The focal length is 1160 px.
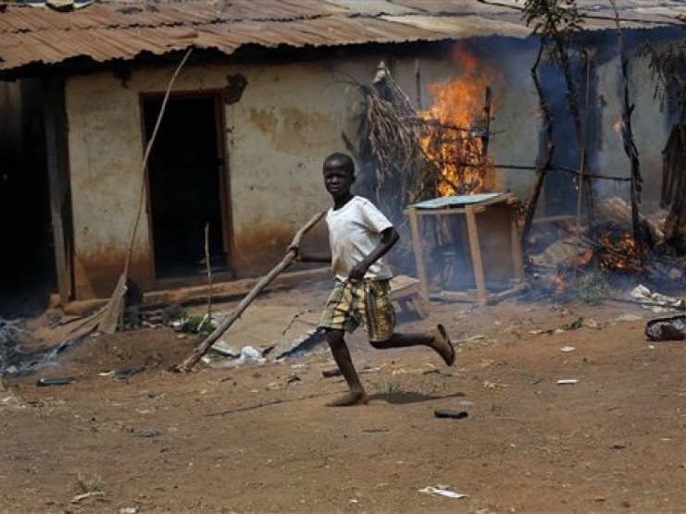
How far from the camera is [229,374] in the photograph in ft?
29.8

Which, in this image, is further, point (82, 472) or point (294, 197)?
point (294, 197)

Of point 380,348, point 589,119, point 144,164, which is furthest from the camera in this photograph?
point 589,119

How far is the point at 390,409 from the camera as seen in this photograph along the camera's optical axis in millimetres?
6864

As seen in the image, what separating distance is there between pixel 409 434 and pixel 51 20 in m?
7.70

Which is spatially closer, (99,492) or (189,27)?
(99,492)

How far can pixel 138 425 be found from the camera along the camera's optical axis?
23.0ft

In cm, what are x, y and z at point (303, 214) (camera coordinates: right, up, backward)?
(-43, 45, -1246)

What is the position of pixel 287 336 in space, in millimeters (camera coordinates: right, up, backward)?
(-479, -682, -9983)

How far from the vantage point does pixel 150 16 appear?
498 inches

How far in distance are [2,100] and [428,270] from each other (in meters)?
5.32

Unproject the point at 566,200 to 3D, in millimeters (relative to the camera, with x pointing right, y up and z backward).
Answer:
(2916, 744, -15149)

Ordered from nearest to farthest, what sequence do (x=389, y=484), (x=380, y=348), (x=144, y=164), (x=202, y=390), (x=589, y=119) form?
(x=389, y=484) < (x=380, y=348) < (x=202, y=390) < (x=144, y=164) < (x=589, y=119)

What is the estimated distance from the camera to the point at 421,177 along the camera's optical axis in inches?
477

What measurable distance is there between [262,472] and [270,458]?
11.5 inches

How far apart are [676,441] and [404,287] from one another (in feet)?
16.1

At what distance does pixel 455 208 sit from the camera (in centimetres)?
1091

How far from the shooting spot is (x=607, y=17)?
14541 millimetres

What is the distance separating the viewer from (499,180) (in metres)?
14.0

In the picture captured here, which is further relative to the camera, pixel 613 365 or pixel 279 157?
pixel 279 157

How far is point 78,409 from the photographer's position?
766cm

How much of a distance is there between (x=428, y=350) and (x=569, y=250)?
147 inches

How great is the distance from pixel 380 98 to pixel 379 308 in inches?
237
